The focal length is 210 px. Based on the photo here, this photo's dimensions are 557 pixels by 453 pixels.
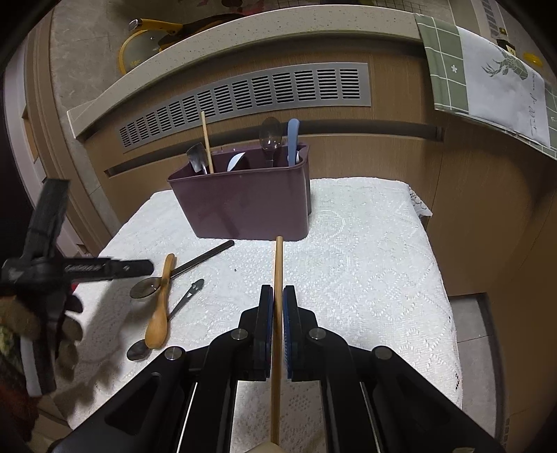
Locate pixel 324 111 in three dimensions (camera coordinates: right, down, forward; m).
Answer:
(0.080, -0.213, 0.314)

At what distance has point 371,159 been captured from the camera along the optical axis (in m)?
0.350

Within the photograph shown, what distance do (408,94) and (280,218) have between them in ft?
1.014

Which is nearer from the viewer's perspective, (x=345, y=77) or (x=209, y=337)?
(x=209, y=337)

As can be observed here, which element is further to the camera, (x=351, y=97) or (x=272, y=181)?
(x=351, y=97)

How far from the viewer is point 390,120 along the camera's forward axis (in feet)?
0.971

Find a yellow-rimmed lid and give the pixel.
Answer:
[139,45]

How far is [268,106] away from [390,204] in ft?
0.860

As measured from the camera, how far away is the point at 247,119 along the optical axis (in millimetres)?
349

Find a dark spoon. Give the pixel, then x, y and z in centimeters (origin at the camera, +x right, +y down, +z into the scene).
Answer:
(181, 272), at (-12.9, 4.8, 26.6)

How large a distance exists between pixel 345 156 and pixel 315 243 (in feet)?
0.639

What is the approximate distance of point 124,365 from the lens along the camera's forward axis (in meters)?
0.165

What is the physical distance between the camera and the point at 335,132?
342mm

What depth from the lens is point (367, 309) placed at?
187 mm

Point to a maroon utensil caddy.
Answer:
(251, 206)

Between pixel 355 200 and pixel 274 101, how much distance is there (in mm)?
218

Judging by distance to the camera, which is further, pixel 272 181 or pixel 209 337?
pixel 272 181

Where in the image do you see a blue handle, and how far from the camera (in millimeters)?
(292, 139), 243 millimeters

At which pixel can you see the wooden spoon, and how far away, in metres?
(160,307), 0.216 metres

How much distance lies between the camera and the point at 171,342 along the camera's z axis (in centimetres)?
19.0

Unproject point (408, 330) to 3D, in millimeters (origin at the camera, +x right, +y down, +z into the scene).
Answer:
(122, 87, 158)

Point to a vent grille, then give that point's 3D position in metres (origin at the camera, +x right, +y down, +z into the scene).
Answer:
[244,98], at (-0.059, -0.247, 0.321)

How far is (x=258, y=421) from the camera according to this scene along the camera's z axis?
0.125 meters
